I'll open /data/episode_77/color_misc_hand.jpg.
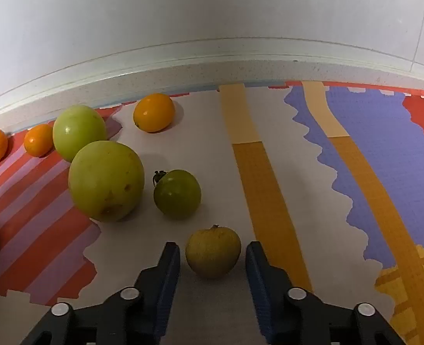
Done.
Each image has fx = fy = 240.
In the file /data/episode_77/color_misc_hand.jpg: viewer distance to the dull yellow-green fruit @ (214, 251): 4.2 inches
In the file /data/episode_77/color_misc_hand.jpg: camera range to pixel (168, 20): 7.5 inches
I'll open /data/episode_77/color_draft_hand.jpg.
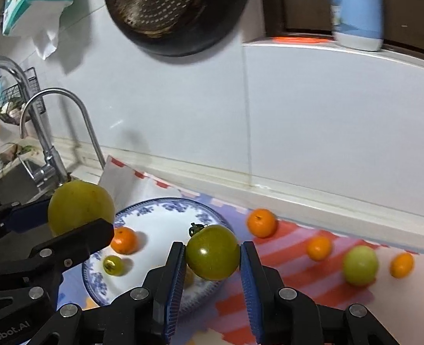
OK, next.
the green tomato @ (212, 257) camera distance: 4.3 inches
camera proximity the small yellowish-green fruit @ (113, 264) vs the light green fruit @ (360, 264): the light green fruit
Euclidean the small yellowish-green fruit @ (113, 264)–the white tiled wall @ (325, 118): 12.7 inches
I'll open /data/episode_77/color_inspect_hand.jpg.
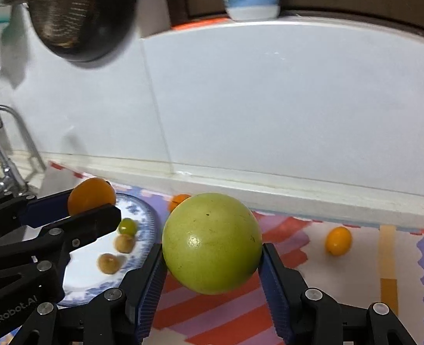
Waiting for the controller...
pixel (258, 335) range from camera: 7.6 inches
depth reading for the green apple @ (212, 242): 3.8 inches
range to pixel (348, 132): 9.1 inches
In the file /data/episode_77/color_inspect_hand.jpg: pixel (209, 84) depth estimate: 10.4 inches
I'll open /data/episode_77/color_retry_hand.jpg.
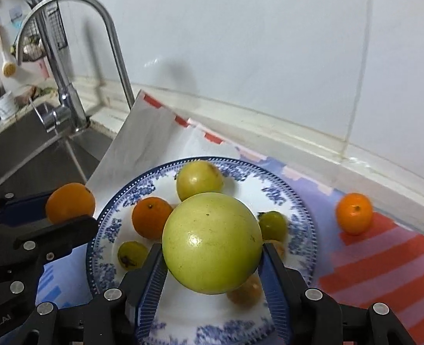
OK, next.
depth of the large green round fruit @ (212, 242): 3.8 inches
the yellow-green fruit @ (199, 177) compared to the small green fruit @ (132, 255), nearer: the small green fruit
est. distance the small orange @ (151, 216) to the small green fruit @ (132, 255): 1.6 inches
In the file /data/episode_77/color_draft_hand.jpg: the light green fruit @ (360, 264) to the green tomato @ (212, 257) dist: 8.5 inches
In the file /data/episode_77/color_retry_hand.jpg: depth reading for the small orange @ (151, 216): 8.3 inches
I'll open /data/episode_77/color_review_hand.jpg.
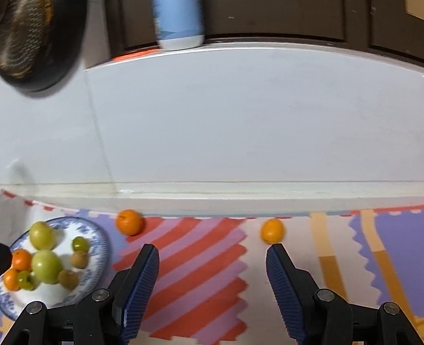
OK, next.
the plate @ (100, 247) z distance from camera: 12.3 inches
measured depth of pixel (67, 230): 13.9 inches
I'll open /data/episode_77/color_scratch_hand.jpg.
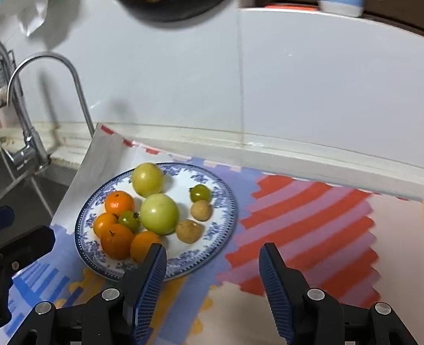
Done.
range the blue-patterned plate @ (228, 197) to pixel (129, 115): 10.1 inches
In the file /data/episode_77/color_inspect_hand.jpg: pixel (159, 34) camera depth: 9.8 inches
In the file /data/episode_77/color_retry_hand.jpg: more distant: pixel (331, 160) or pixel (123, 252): pixel (331, 160)
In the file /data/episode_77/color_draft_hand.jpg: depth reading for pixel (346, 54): 7.9 inches
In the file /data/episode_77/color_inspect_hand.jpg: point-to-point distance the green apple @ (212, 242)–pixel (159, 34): 10.0 inches
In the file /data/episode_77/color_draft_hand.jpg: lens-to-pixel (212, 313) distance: 9.4 inches
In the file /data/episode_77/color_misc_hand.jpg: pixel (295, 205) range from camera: 5.9 inches
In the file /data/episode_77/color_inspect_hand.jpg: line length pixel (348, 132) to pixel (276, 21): 5.5 inches
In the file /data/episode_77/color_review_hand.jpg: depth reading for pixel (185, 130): 12.4 inches
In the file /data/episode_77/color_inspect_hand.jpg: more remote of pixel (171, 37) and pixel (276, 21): pixel (171, 37)
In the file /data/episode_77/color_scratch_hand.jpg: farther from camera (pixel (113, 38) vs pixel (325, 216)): pixel (113, 38)
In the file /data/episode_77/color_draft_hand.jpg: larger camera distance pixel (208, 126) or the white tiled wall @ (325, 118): pixel (208, 126)
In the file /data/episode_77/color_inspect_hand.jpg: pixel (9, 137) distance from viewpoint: 22.9 inches
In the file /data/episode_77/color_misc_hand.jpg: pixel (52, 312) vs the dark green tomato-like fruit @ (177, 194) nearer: pixel (52, 312)
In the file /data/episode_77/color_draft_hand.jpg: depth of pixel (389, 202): 10.0 inches
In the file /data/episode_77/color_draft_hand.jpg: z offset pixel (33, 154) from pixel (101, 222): 24.8 inches
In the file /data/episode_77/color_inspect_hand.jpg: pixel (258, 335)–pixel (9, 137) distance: 34.1 inches
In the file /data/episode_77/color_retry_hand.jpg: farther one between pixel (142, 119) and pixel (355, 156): pixel (142, 119)
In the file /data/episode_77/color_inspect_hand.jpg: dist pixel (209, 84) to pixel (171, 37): 2.9 inches
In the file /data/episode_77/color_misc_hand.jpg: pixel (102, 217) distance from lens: 5.0 inches
